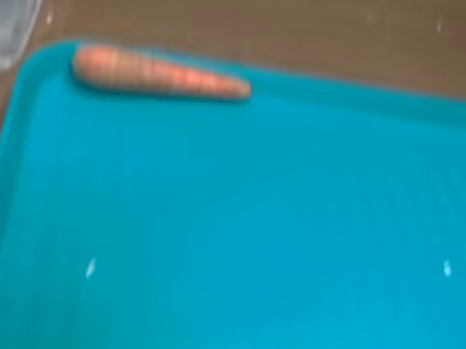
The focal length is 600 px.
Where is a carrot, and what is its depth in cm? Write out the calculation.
Position in the image: (116, 70)
Edge pixels: (74, 62), (249, 91)
Apparent size = sqrt((249 - 74)^2 + (91 - 62)^2) = 177 px
Real size ≈ 12.5 cm
Distance from the camera = focal length * real size / apparent size = 600 * 12.5 / 177 = 42.4 cm
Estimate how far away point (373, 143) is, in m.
0.44
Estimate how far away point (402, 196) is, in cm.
40.8
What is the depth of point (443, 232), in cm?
39.4
